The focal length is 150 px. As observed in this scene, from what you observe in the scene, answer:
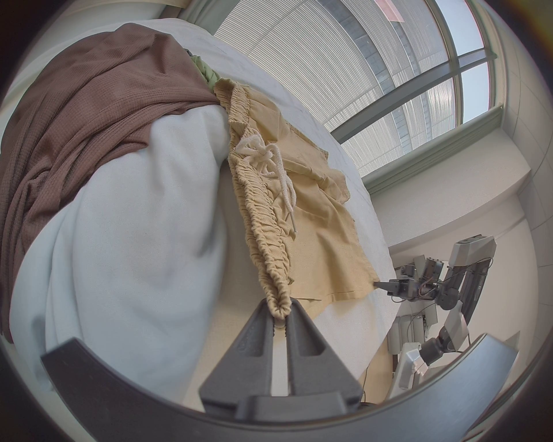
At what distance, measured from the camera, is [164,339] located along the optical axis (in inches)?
2.38

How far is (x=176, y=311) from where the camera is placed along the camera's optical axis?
2.94 inches

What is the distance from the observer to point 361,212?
0.633 metres

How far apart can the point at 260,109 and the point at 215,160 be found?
103 millimetres

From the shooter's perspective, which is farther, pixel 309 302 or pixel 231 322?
pixel 309 302

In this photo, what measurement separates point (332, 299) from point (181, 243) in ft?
0.789

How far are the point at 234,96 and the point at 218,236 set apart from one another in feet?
0.575

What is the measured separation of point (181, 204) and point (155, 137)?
0.065 meters

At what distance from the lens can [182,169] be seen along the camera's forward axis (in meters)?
0.110

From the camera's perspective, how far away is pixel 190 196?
113 millimetres

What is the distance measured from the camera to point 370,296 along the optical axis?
37.2 centimetres

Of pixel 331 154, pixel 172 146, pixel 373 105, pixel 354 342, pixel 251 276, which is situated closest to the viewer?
pixel 172 146

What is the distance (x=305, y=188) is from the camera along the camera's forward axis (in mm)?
255

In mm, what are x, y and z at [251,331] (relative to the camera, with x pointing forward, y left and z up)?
(57, 11, -50)

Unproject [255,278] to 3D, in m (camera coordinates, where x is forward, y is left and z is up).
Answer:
(0.156, 0.022, -0.063)

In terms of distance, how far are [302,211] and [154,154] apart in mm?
210

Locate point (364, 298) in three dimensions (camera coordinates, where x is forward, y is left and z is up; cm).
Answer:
(33.4, -23.7, -20.7)

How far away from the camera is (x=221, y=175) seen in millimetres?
171

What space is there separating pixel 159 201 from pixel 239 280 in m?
0.103

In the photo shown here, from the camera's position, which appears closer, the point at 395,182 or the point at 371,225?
the point at 371,225

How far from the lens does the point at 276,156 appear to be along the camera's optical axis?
143mm

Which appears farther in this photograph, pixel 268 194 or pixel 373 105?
pixel 373 105

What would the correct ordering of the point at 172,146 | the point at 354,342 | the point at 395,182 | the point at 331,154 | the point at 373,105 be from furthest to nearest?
1. the point at 395,182
2. the point at 373,105
3. the point at 331,154
4. the point at 354,342
5. the point at 172,146
